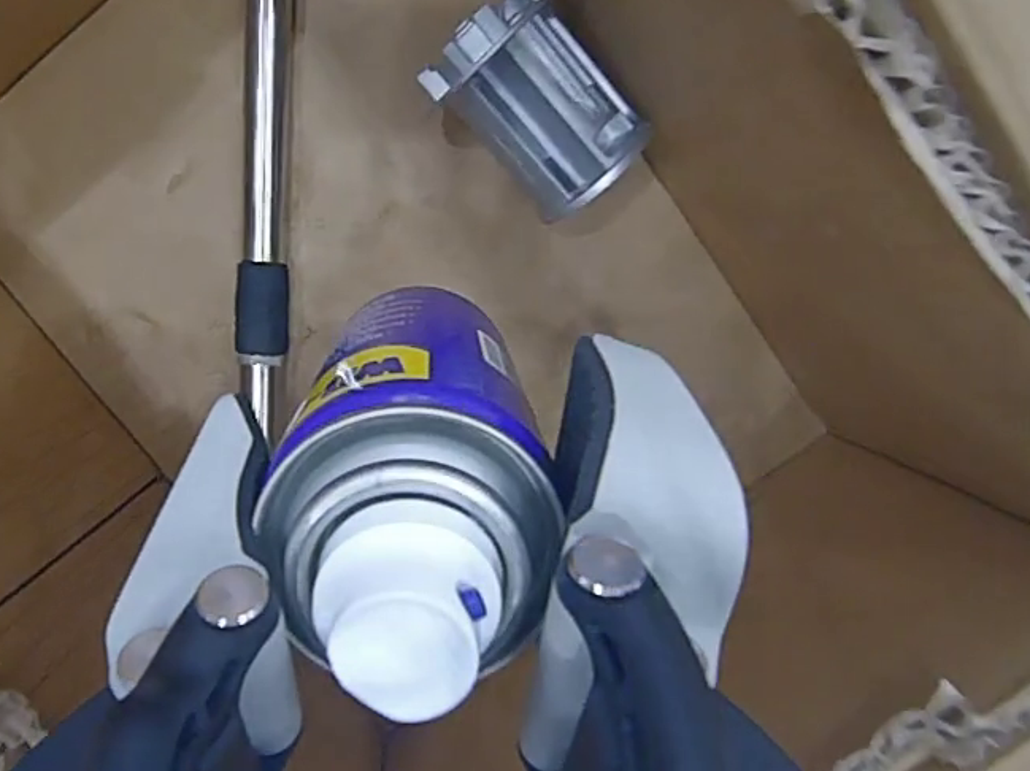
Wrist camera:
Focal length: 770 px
Estimate the true distance between the grey ribbed cylinder at pixel 540,116 and the black grip at pixel 262,310. Tell me briefly.
roughly 11.5 centimeters
Give me the range from the camera to the black grip at pixel 262,310. Tell me briefly.
About 27.1 centimeters from the camera.
Does the grey ribbed cylinder at pixel 540,116 fit in 10 centimeters of space side to side?
Yep
